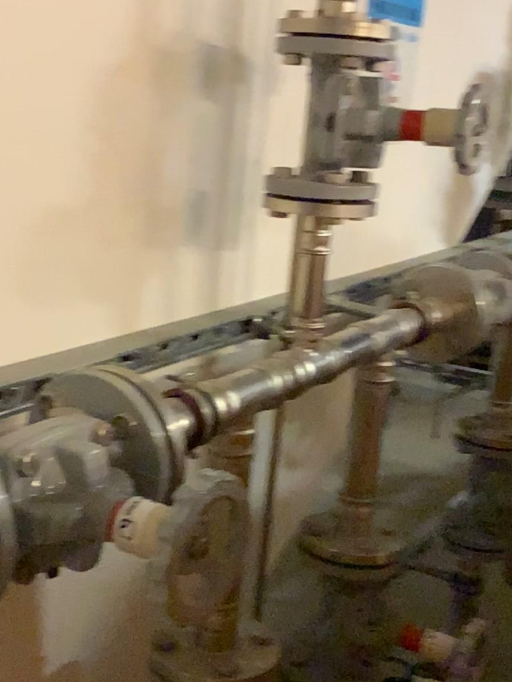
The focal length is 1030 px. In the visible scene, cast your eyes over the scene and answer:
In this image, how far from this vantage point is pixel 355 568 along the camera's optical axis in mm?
1614

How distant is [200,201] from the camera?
1.37m

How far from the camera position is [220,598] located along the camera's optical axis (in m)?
0.94

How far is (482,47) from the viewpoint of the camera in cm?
215

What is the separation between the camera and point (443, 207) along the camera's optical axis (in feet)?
6.89

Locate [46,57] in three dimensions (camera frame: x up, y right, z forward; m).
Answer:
(0.29, -0.22, 1.08)

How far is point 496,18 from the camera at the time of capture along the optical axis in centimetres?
221

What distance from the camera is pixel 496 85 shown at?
7.34ft

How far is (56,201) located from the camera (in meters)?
1.13

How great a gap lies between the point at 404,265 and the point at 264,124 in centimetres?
47

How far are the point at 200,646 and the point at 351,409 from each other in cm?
69

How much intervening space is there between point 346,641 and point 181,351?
0.67 meters

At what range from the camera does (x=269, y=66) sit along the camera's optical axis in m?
1.48

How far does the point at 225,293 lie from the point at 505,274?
61cm

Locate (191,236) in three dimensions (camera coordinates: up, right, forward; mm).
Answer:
(139, -85, 1369)

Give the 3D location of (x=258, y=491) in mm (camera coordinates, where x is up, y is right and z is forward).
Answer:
(-214, 5, 1451)
